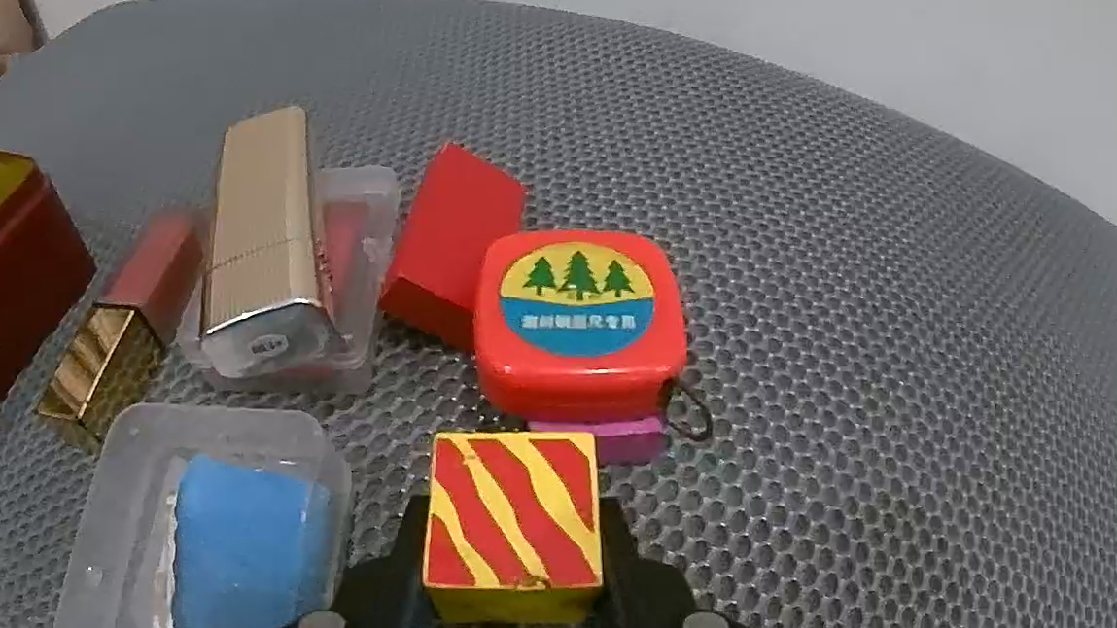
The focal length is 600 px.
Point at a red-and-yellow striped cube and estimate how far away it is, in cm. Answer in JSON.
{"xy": [510, 523], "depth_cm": 9.7}
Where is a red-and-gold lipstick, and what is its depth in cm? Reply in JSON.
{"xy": [119, 329], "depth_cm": 17.3}
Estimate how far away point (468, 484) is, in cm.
10.2
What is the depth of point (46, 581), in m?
0.14
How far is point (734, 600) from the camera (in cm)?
14.6
